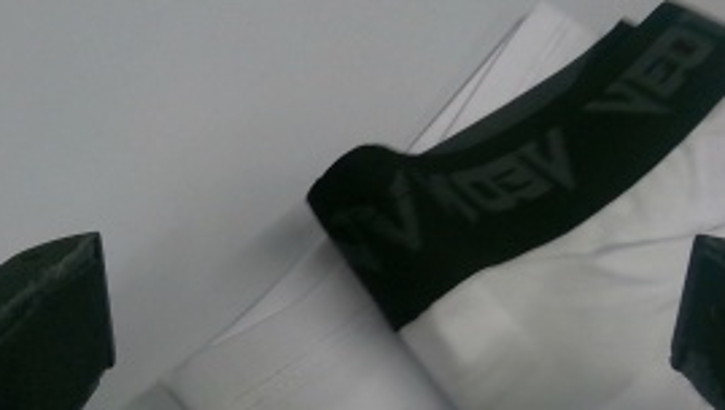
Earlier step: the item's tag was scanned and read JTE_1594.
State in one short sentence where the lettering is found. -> The lettering is on the dark band of the white fabric item.
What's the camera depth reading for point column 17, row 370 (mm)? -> 63 mm
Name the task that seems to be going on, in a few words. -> Picking up or handling a garment.
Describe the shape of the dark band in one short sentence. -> The dark band is a long, slightly curved strip.
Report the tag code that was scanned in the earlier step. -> The scanned tag code was JTE_1594.
